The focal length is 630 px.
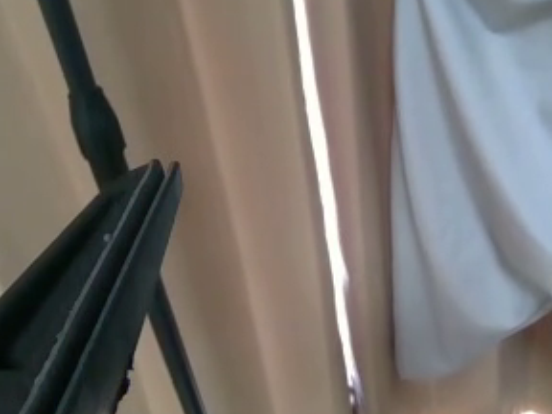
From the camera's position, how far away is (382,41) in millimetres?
658

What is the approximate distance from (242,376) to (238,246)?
262 millimetres

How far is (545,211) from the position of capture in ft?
1.90

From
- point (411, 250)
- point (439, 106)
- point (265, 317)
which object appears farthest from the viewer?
point (265, 317)

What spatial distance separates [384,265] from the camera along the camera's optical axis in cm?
83.8

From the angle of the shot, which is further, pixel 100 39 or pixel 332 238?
pixel 332 238

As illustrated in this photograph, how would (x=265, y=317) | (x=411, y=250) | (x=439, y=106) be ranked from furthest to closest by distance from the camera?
(x=265, y=317) → (x=411, y=250) → (x=439, y=106)

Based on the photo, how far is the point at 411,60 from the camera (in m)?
0.62

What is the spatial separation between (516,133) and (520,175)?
41 millimetres

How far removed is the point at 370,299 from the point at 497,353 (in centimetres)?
23.4

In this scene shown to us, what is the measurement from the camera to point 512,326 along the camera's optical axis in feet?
2.37

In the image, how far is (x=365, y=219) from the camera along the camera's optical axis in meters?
0.78

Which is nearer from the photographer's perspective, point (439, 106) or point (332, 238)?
point (439, 106)

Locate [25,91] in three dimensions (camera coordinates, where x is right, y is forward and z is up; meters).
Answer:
(-0.272, 0.732, 0.128)

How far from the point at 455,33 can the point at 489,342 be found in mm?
403

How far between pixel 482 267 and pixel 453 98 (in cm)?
20.3

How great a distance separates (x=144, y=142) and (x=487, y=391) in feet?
2.21

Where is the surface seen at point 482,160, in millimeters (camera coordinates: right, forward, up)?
(200, 598, 46)

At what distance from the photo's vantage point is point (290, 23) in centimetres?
64.1

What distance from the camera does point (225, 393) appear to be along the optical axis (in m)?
1.03

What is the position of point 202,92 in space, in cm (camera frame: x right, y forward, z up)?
(-8.5, 75.7, 13.4)

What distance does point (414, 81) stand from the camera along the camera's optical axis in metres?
0.63
